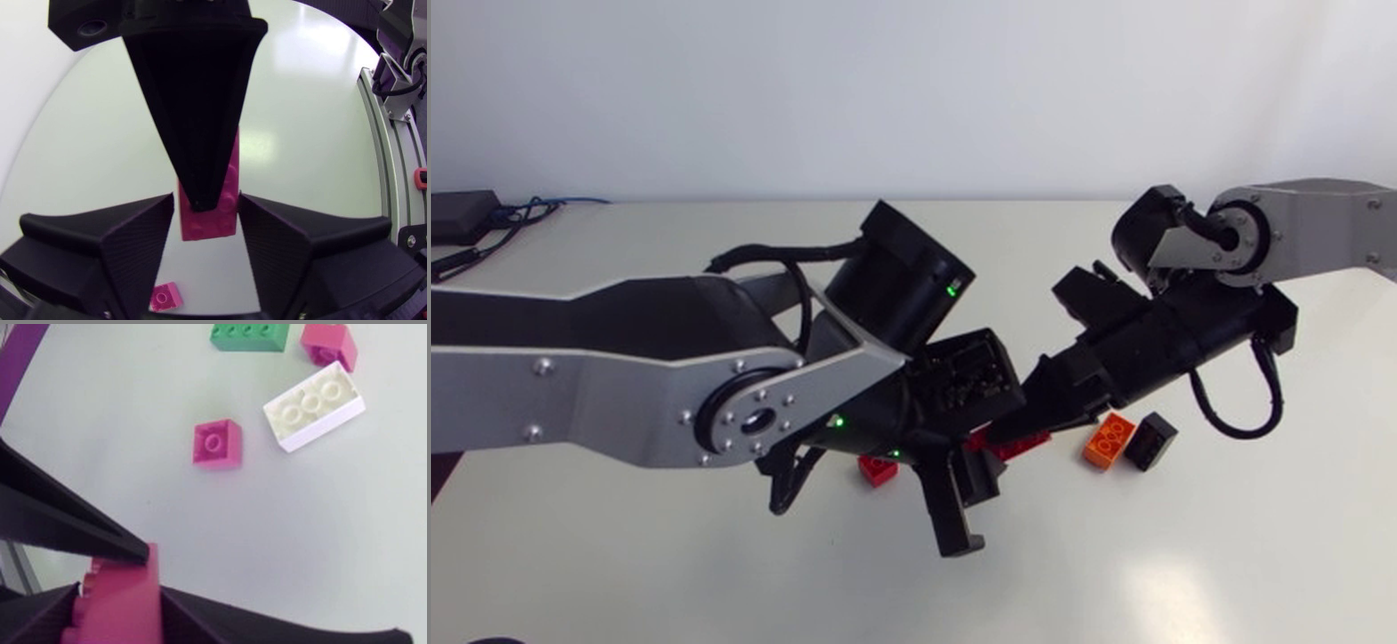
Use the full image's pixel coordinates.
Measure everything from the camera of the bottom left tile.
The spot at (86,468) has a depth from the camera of 14.6 in.
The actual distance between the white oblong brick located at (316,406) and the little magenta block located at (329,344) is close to 1.6 in.
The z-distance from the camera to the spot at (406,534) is 7.3 in.
